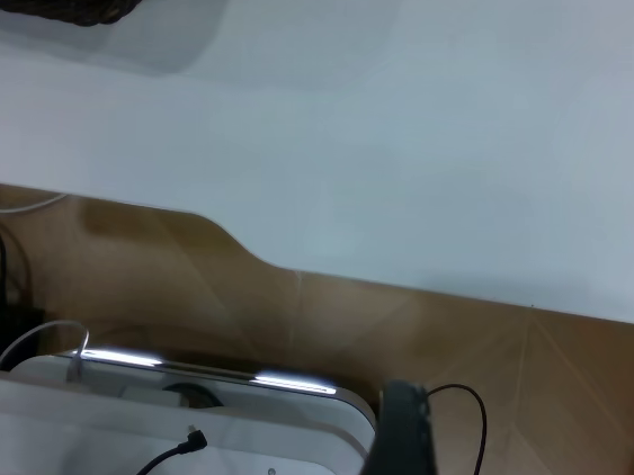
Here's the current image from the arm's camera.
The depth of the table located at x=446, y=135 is 406 mm.
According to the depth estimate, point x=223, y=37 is 419 mm from the camera.
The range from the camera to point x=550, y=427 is 1139 mm.
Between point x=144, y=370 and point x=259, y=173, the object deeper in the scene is point x=144, y=370.
